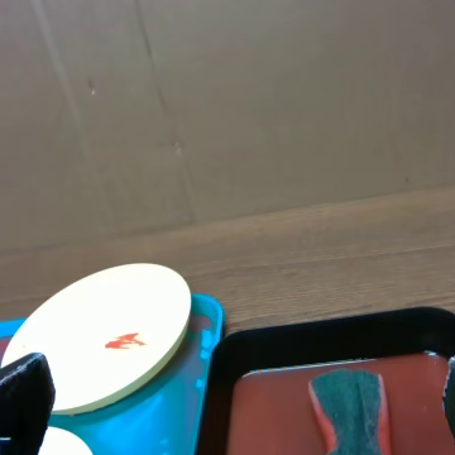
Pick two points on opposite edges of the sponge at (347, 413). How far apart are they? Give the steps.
True size ≈ 4.6 cm
Edges: (316, 418), (387, 409)
Size in pixels = √((387 − 316)² + (418 − 409)²) = 72 px
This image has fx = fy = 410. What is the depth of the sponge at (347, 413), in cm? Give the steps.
Depth = focal length × true size / size in pixels = 410 × 4.6 / 72 = 26.2 cm
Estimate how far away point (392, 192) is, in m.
0.610
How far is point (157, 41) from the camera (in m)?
0.557
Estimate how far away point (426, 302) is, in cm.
37.8
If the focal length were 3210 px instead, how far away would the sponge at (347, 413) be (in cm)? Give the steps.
Depth = focal length × true size / size in pixels = 3210 × 4.6 / 72 = 205.1 cm
